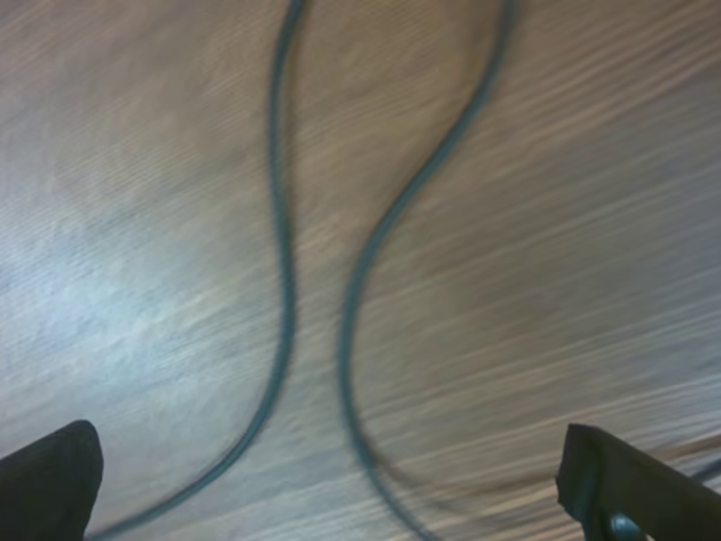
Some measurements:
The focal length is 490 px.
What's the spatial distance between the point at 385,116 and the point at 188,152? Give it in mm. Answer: 81
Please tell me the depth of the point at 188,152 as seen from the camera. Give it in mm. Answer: 196
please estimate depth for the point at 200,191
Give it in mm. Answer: 198
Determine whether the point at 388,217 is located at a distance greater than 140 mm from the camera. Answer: Yep.
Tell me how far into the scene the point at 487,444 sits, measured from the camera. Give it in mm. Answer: 195
